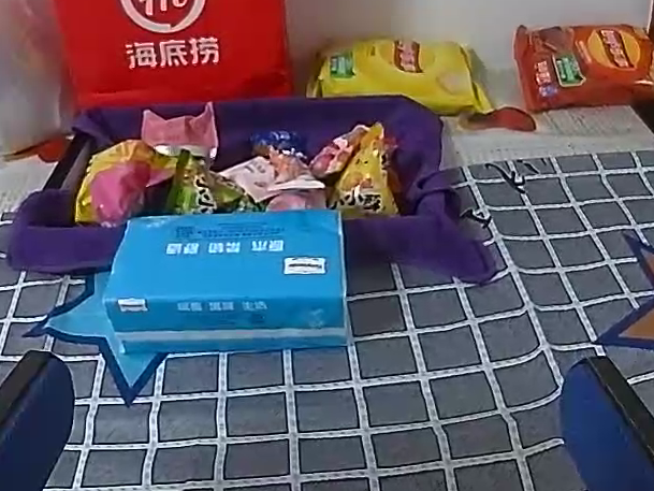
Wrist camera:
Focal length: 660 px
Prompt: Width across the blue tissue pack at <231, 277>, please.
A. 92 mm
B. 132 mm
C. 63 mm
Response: A

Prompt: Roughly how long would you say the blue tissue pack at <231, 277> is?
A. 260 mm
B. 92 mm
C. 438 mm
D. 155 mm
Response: D

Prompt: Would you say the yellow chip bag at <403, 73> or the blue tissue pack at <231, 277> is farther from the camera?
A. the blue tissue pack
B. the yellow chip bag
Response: B

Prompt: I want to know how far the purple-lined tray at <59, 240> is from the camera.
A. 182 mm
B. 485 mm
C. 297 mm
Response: B

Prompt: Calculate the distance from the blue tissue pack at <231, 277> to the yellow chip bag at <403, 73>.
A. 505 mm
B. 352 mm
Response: B

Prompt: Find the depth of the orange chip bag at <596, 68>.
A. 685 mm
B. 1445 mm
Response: A

